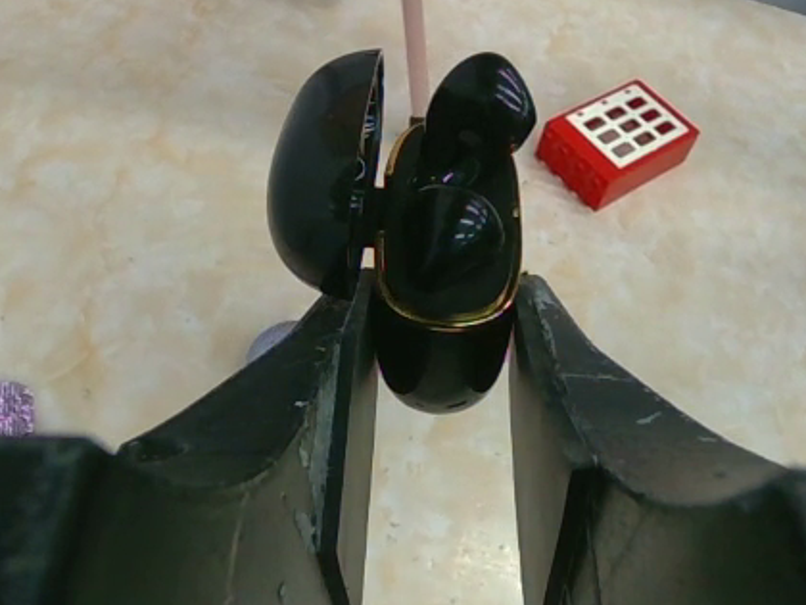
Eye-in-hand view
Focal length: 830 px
Operator: How wide should I open the fingers to get around the red block at pixel (x=620, y=137)? Tell me briefly.
Robot: My estimate is 7.0 cm.
Operator: How far back from the lens is the red block at pixel (x=620, y=137)? Tell me briefly.
Robot: 57.5 cm from the camera.
